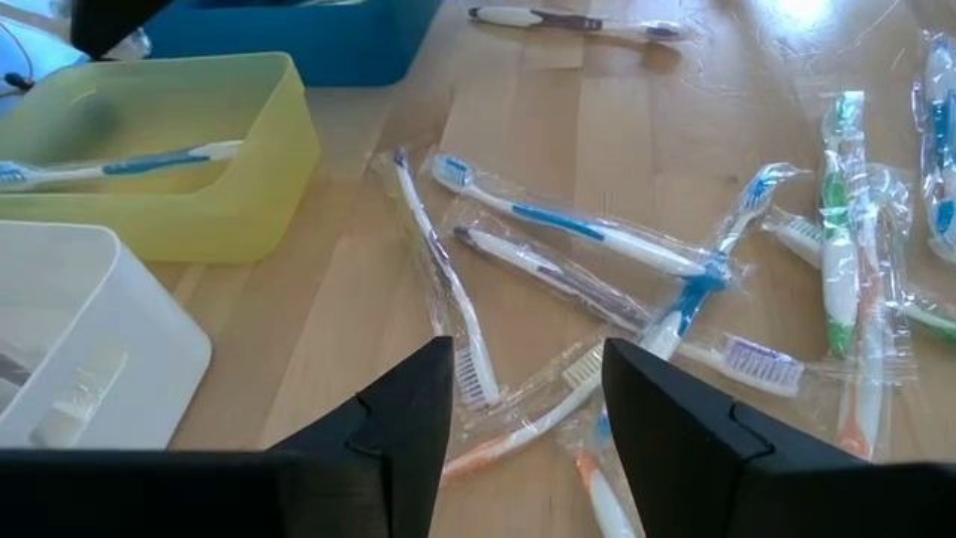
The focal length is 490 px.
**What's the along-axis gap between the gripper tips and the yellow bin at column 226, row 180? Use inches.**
5.9 inches

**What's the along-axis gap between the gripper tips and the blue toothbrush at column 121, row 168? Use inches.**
8.2 inches

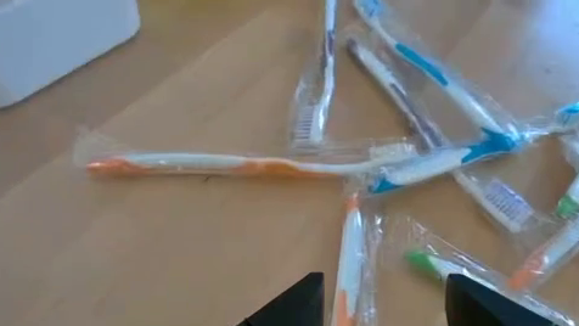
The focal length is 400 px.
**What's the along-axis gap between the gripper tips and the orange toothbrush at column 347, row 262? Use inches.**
3.2 inches

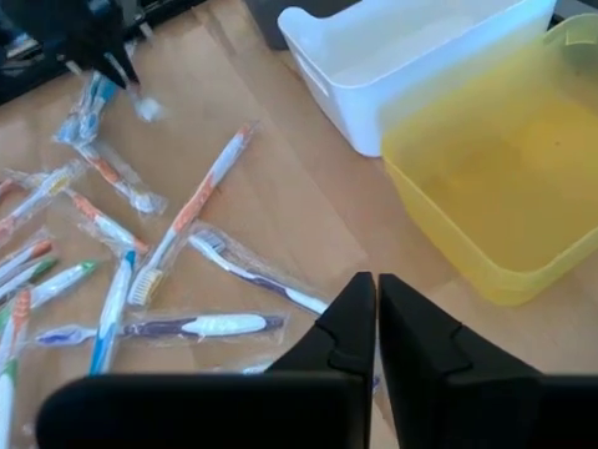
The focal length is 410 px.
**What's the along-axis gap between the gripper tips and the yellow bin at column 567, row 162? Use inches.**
7.6 inches

